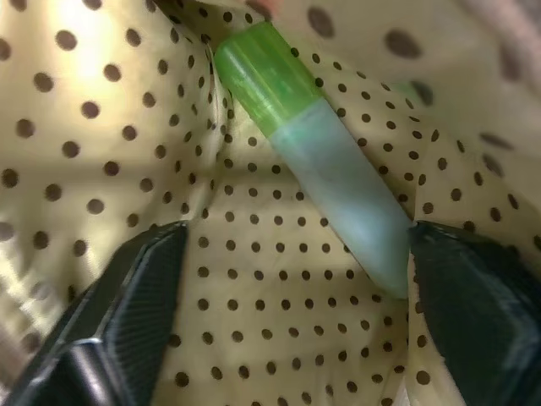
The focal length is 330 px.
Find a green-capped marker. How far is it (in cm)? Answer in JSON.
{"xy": [312, 153], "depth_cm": 11.3}
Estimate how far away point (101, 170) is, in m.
0.083
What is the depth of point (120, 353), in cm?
6.2
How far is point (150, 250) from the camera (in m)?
0.077
